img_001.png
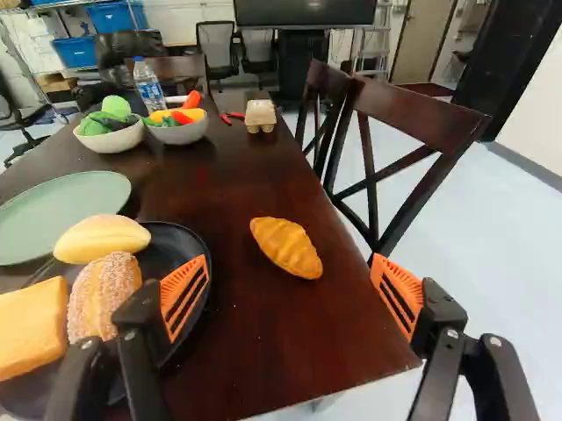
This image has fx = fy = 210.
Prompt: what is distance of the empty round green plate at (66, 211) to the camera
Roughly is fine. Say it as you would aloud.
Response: four hundred seventeen millimetres

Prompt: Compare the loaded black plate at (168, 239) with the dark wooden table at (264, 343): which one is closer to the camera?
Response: the dark wooden table

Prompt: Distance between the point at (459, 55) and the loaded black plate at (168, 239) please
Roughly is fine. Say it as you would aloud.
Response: five thousand three hundred sixty-three millimetres

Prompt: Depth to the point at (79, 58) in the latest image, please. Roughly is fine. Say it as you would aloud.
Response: two thousand four hundred seventy-three millimetres

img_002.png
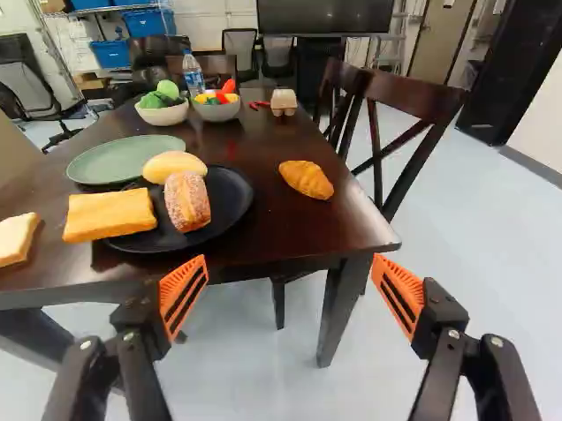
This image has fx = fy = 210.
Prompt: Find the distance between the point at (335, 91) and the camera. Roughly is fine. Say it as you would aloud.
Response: nine hundred eighty-seven millimetres

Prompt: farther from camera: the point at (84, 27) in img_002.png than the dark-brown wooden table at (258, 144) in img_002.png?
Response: yes

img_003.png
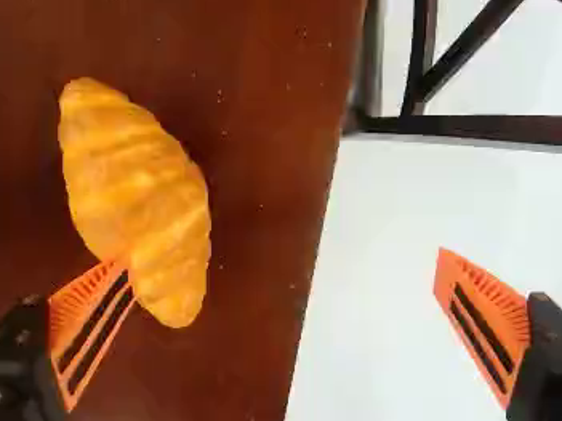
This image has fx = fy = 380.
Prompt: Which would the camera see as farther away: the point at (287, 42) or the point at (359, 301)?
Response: the point at (359, 301)

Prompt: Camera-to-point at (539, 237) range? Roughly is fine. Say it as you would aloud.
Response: one thousand one hundred ninety-eight millimetres

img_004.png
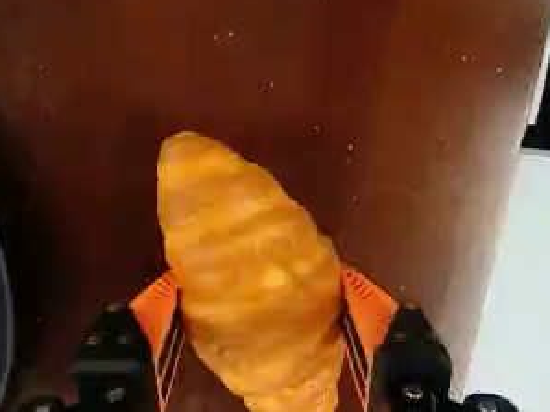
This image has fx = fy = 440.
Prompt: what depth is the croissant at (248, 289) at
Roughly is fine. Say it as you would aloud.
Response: one hundred fifty-seven millimetres

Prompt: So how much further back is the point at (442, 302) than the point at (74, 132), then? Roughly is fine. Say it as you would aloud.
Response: thirty millimetres

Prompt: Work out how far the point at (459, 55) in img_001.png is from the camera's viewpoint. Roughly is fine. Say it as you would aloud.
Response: three thousand five hundred seventy-five millimetres

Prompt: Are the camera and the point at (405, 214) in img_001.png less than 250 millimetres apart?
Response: no

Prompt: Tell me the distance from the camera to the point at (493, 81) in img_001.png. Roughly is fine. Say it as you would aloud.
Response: one thousand nine hundred ninety-eight millimetres

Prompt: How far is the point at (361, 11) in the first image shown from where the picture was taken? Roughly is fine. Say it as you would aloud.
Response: two thousand four hundred twenty-one millimetres

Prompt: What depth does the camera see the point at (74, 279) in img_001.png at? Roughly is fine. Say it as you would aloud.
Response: two hundred eighty-six millimetres

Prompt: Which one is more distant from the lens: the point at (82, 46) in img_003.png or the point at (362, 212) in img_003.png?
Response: the point at (362, 212) in img_003.png

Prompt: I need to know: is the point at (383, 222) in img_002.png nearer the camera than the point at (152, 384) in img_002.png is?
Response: no

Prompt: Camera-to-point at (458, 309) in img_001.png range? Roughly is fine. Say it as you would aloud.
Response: one hundred fourteen millimetres

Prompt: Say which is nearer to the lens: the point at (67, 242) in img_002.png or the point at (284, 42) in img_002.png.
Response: the point at (67, 242) in img_002.png

